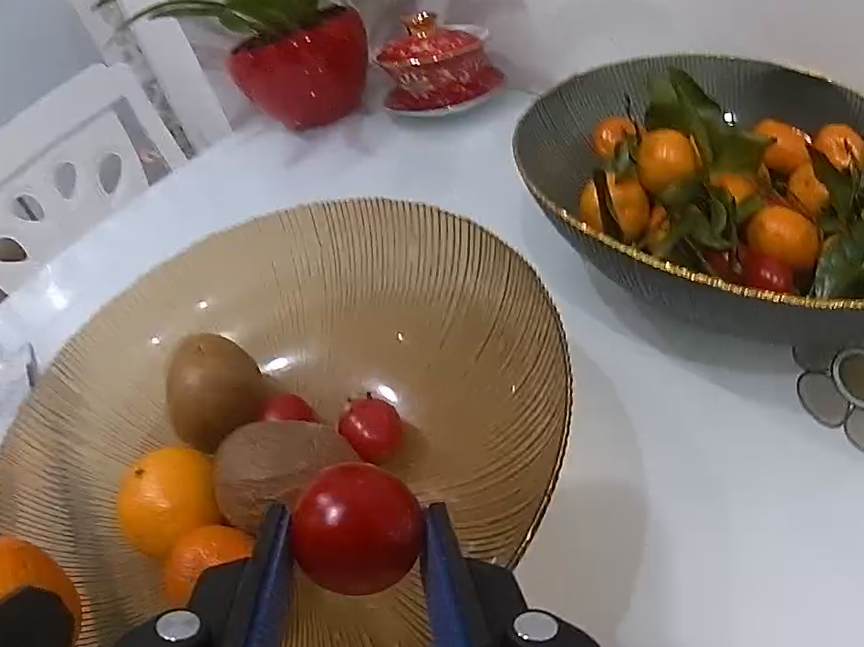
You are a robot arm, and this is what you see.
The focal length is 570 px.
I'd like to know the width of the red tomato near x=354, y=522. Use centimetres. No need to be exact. 3 centimetres
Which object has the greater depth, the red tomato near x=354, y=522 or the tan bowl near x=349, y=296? the tan bowl
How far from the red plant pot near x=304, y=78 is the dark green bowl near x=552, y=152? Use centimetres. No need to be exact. 33 centimetres
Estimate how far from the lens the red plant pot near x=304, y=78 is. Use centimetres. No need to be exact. 52 centimetres
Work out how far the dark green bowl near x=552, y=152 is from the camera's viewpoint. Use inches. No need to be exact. 12 inches
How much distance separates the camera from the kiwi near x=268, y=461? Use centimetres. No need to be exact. 23 centimetres
